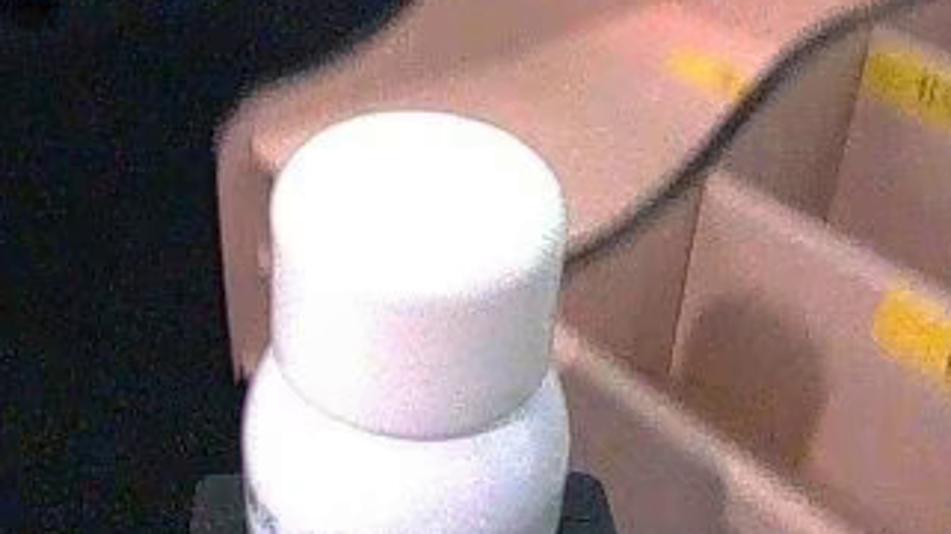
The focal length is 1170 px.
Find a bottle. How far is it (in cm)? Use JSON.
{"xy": [401, 428], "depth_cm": 12.3}
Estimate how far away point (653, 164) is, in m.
0.323
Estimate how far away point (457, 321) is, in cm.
11.5
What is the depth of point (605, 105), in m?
0.352
